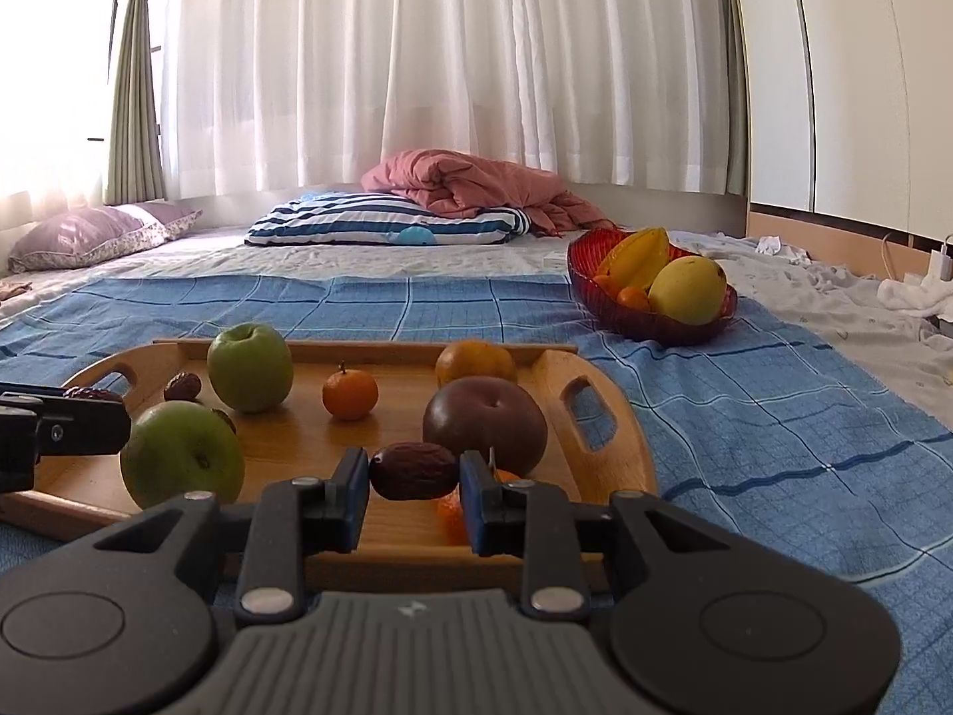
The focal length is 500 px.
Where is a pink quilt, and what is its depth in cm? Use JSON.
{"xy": [474, 181], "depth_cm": 118.6}
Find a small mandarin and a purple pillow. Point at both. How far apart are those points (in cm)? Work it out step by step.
Small mandarin: pixel (351, 394), depth ≈ 31.3 cm
Purple pillow: pixel (94, 238), depth ≈ 119.3 cm
Difference across the image ≈ 92.9 cm
Depth difference = 119.3 - 31.3 = 88.0 cm
Distance = √(difference across the image² + depth difference²) = √(92.9² + 88.0²) = 128.0 cm
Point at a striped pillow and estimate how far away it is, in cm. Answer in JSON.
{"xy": [381, 221], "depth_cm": 118.7}
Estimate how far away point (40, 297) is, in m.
0.72
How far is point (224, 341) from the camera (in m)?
0.32
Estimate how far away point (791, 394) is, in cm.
33.1
